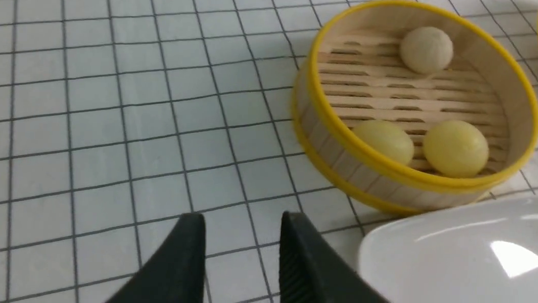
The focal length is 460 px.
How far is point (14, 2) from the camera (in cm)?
50.5
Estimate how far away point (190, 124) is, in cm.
44.7
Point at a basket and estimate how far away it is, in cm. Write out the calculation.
Position in the image: (387, 182)
Edge pixels: (308, 55), (521, 166)
Size in the image = sqrt((521 - 308)**2 + (166 - 55)**2) = 240 px
Actual size ~ 20.7 cm
Distance from the camera = focal length * actual size / size in the image = 460 * 20.7 / 240 = 39.7 cm
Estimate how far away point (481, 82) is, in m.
0.49
